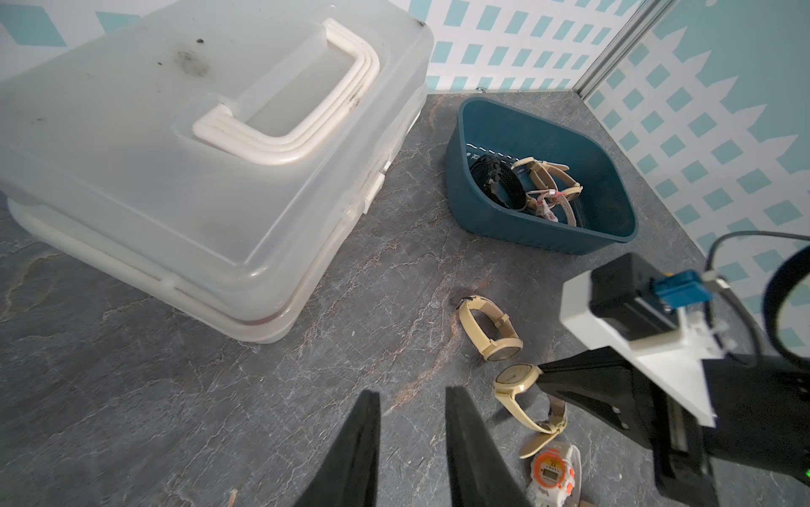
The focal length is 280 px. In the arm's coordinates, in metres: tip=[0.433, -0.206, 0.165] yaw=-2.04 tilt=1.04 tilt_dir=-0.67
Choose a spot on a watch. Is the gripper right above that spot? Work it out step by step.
Watch: pixel (496, 349)
Going straight down, the gripper lands at: (348, 418)
Error right in the image ≈ 0.120 m
Error up in the image ≈ 0.050 m
Image right, in the arm's axes = (cos(yaw), sin(yaw)) = (cos(-2.04), sin(-2.04)) = (-0.452, -0.892)
Image up, in the arm's axes = (-sin(yaw), cos(yaw)) = (0.892, -0.452)
Move = error right × image right + error up × image up = 0.120 × (-0.452, -0.892) + 0.050 × (0.892, -0.452) = (-0.010, -0.130) m
Goal = tip + move = (0.433, -0.206) + (-0.010, -0.130) = (0.423, -0.336) m
Length of the move = √((-0.010)² + (-0.130)²) = 0.130 m
Lined up (within 0.02 m)? 0.130 ≥ 0.02, so no
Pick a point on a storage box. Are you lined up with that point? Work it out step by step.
Storage box: pixel (201, 143)
Going straight down, the gripper lands at: (348, 418)
Error right in the image ≈ -0.099 m
Error up in the image ≈ 0.104 m
Image right, in the arm's axes = (cos(yaw), sin(yaw)) = (cos(-2.04), sin(-2.04)) = (-0.452, -0.892)
Image up, in the arm's axes = (-sin(yaw), cos(yaw)) = (0.892, -0.452)
Move = error right × image right + error up × image up = -0.099 × (-0.452, -0.892) + 0.104 × (0.892, -0.452) = (0.138, 0.041) m
Goal = tip + move = (0.433, -0.206) + (0.138, 0.041) = (0.571, -0.165) m
Length of the move = √(0.138² + 0.041²) = 0.144 m
Lined up (within 0.02 m)? 0.144 ≥ 0.02, so no
